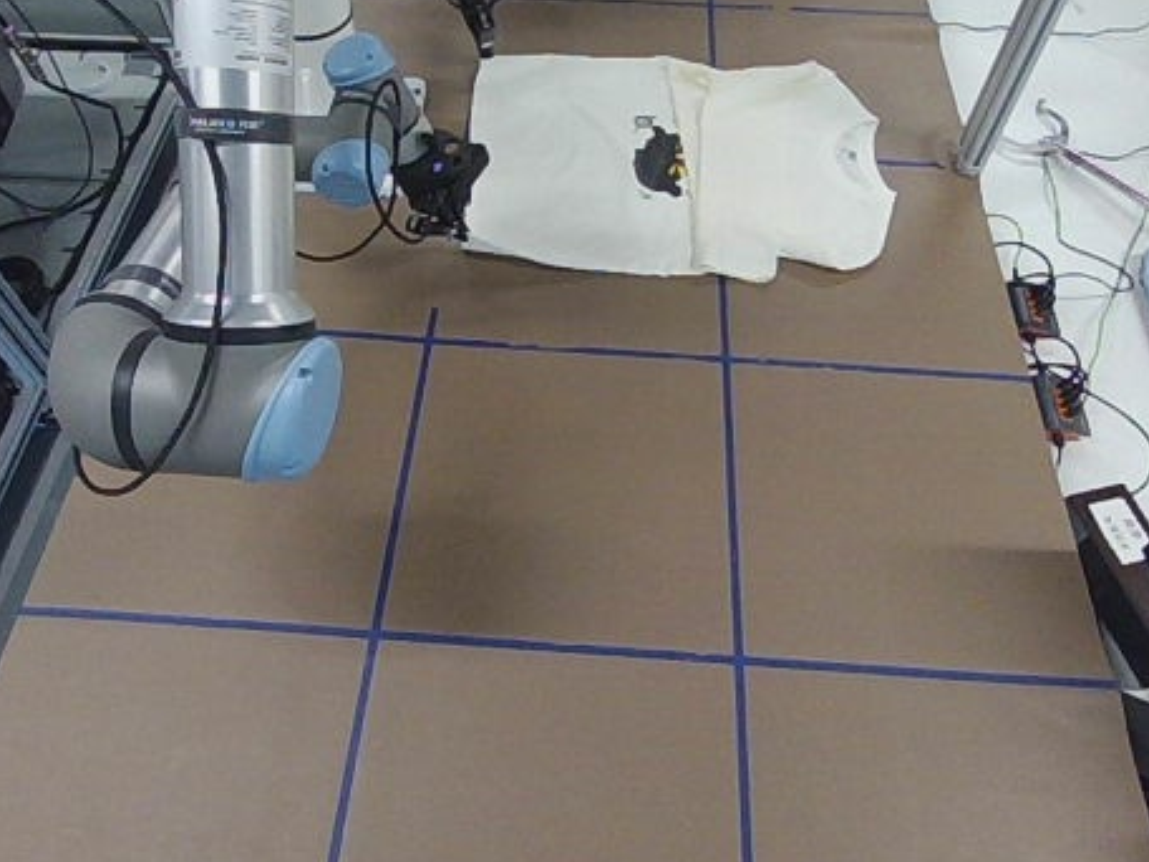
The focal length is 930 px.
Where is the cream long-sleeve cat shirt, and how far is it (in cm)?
(613, 165), 145.3 cm
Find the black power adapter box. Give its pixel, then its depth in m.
(1117, 520), 1.146 m
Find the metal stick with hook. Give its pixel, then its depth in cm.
(1059, 144), 163.3 cm
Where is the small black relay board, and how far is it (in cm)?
(1034, 303), 138.2 cm
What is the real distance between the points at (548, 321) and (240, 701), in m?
0.61
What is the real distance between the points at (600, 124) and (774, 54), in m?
0.37
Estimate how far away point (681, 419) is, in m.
1.19
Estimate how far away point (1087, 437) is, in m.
1.29
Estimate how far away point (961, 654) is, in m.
1.01
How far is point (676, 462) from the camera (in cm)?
115.1
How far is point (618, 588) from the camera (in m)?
1.06
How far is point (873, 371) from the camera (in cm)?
123.2
